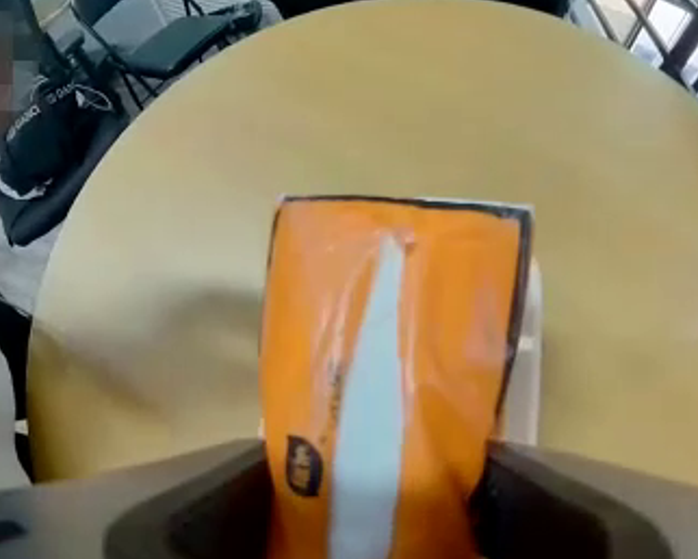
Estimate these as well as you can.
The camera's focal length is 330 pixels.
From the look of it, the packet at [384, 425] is 0.073 m from the camera.
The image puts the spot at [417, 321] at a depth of 0.076 m.
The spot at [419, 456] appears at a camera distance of 0.072 m.
